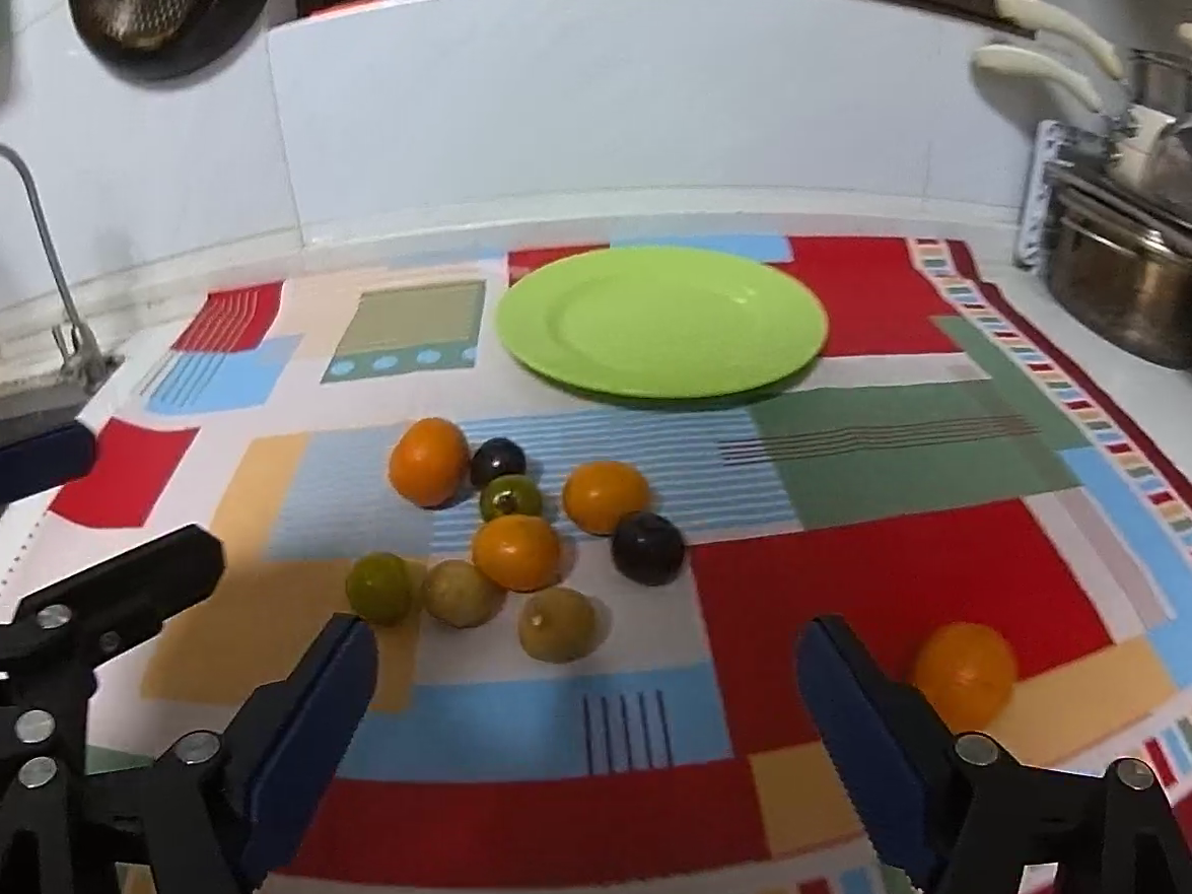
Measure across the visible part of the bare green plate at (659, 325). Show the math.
Physical size: about 21.7 cm
Edges: (495, 323), (828, 323)
Size in pixels = 828 - 495 = 333 px
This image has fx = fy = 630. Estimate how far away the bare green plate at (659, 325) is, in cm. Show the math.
Distance = focal length * physical size / size in pixels = 630 * 21.7 / 333 = 41.1 cm
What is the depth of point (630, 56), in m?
0.430
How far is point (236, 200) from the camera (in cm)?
46.9
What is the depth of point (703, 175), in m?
0.497
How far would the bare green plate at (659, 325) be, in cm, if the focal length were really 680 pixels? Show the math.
Distance = focal length * physical size / size in pixels = 680 * 21.7 / 333 = 44.3 cm
